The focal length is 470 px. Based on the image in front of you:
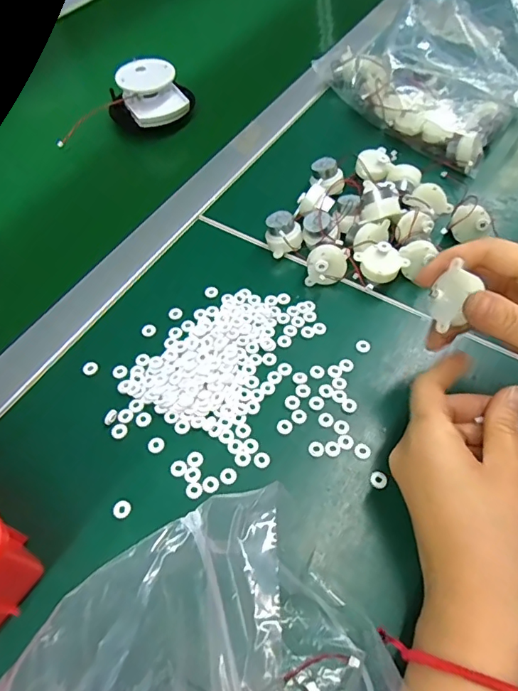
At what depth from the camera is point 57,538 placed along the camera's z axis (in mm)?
295

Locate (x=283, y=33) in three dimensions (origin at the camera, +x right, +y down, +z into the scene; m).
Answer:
(0.073, -0.940, 1.413)

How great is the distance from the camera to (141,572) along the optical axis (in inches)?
7.20

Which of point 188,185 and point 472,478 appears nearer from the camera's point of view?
point 472,478

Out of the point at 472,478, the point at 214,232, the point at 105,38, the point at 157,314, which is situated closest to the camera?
the point at 472,478

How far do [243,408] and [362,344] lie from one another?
107 millimetres

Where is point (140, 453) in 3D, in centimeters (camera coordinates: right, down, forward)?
(-8.1, 7.4, 32.1)

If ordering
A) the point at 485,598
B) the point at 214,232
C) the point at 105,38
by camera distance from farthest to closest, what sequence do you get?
1. the point at 105,38
2. the point at 214,232
3. the point at 485,598

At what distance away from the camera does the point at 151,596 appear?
6.96 inches

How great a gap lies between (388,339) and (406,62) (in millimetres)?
300

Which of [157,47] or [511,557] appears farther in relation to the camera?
[157,47]

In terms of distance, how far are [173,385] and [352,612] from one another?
0.18 meters

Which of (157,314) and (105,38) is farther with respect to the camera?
(105,38)

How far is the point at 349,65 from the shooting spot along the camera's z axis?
54.9 centimetres

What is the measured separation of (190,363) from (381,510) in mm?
167

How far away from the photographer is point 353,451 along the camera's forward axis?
0.32 metres

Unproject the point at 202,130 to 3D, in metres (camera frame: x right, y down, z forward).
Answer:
(-0.195, -0.748, 1.631)

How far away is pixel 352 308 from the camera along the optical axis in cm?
39.1

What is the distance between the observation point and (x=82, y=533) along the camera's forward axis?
11.59 inches

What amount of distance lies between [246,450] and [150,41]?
1528 mm

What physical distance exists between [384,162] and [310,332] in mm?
195

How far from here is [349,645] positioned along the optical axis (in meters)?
0.25

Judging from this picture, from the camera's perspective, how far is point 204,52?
4.886 feet
